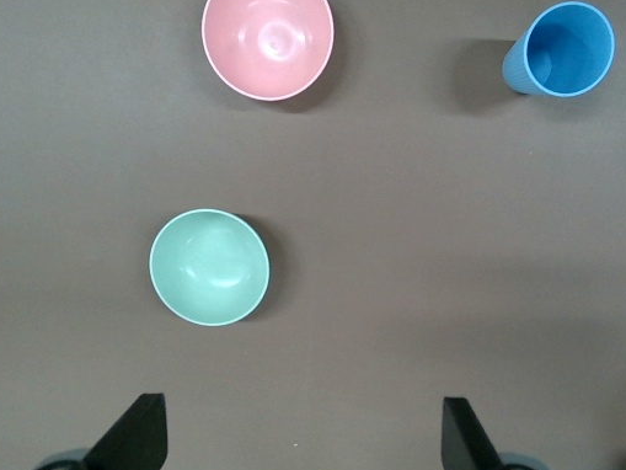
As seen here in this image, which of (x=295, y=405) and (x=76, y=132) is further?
(x=295, y=405)

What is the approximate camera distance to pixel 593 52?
0.445 meters

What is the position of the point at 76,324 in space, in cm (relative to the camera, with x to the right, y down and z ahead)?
(-30.3, 11.5, 62.6)

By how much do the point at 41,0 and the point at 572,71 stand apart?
59.2cm

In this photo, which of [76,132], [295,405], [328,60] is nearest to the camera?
[328,60]

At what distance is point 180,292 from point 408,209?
0.288 meters

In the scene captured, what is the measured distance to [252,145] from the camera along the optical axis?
566 millimetres

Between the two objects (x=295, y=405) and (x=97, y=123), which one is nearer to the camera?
(x=97, y=123)

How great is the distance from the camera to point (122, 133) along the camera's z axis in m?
0.575

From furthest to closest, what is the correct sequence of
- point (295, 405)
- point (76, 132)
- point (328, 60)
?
point (295, 405) → point (76, 132) → point (328, 60)

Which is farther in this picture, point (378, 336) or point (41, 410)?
point (41, 410)

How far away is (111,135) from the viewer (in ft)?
1.892

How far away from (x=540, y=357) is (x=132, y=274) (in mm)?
527

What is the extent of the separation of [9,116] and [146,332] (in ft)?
1.008

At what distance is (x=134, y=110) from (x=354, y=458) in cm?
52.3

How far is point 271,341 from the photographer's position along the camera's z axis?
24.07 inches

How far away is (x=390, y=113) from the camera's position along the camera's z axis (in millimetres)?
547

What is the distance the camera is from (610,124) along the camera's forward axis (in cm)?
53.0

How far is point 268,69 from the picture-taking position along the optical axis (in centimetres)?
53.4

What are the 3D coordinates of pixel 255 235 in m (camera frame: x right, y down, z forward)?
(-0.064, 0.001, 0.535)

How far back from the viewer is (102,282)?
61.3 cm

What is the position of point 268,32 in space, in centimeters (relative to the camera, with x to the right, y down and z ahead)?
(-4.9, -22.4, 52.8)

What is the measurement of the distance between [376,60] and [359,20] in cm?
4.8
